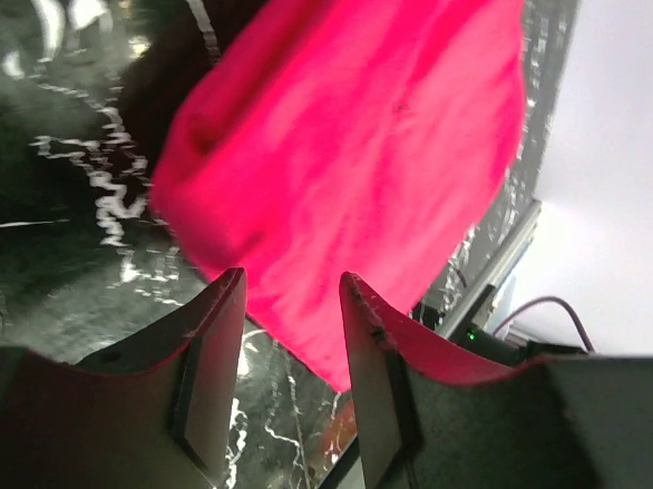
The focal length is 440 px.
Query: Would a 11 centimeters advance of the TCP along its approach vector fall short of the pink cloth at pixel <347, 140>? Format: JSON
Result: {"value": false}
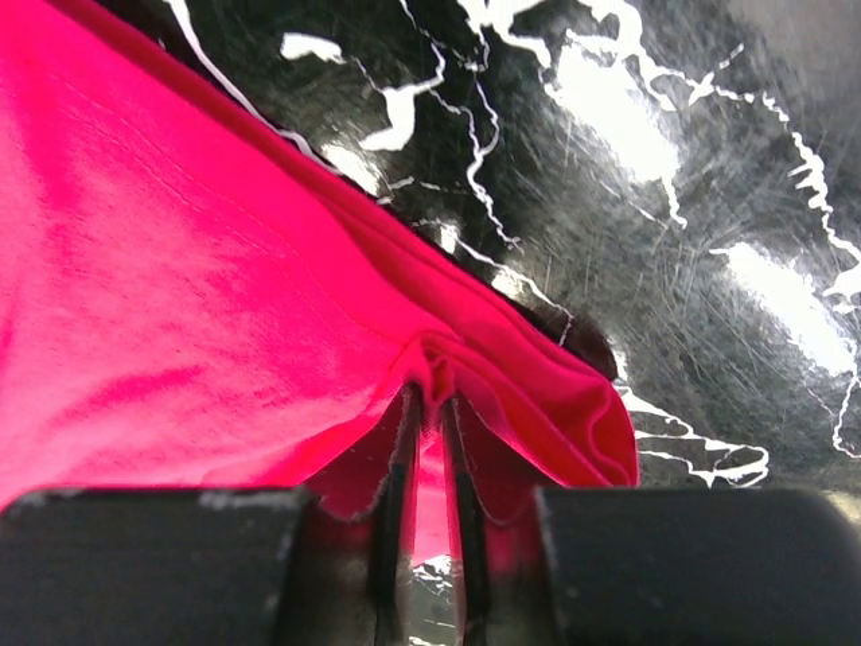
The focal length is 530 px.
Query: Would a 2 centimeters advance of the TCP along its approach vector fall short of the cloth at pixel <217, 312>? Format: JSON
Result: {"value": false}
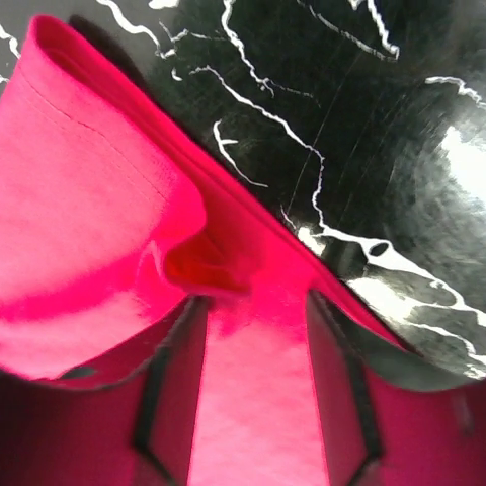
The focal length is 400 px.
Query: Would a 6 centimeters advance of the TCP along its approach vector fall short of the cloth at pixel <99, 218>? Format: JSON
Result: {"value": false}
